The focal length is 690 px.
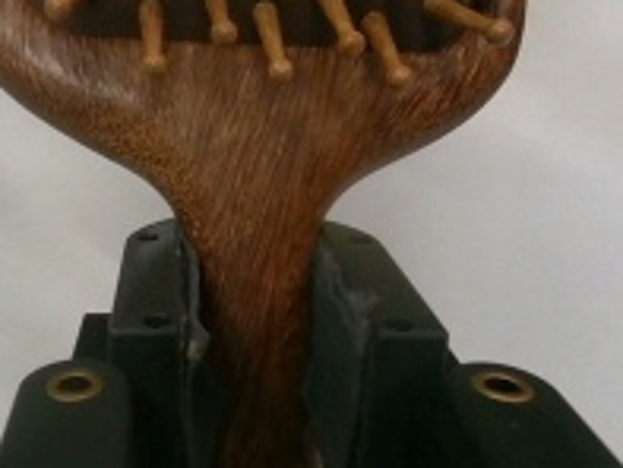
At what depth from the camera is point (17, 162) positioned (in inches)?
8.98

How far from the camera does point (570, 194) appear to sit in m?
0.264

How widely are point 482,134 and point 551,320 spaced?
0.081 metres

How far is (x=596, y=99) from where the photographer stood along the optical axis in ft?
0.981

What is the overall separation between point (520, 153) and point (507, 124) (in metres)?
0.015

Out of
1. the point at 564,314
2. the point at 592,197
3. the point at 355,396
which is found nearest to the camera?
the point at 355,396

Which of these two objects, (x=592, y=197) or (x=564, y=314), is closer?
(x=564, y=314)

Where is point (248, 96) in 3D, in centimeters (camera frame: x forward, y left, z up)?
(8.5, 0.8, 1.7)

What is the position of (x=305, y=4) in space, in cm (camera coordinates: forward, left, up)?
(8.6, 0.1, 2.8)

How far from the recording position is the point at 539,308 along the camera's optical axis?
23.0 cm

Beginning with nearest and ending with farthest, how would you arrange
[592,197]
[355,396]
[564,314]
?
[355,396]
[564,314]
[592,197]

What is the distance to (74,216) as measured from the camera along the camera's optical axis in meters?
0.218

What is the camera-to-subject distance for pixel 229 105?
0.276ft

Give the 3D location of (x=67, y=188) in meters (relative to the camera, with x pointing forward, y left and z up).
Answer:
(0.225, 0.083, 0.016)

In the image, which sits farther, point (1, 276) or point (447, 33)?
point (1, 276)

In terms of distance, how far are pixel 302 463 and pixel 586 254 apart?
0.609 ft

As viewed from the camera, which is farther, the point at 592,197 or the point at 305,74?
the point at 592,197

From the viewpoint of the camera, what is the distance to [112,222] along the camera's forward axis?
0.721 feet

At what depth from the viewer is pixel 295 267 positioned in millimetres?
88

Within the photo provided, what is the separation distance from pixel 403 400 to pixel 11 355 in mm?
147

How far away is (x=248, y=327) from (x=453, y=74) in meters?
0.041

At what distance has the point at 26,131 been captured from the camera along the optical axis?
9.35 inches

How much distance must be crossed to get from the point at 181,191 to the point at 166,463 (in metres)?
0.033
